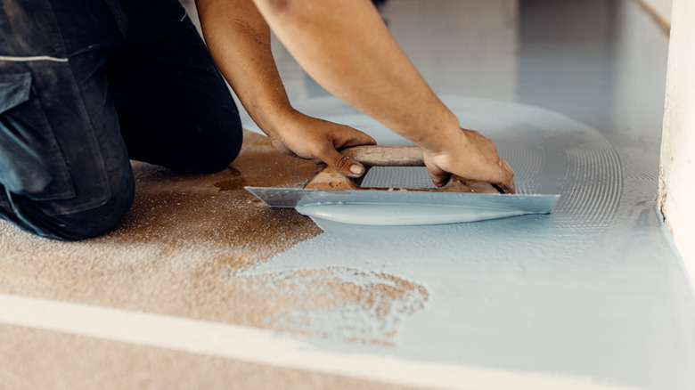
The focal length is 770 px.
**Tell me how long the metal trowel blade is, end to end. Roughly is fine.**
410 mm

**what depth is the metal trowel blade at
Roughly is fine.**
1018 mm

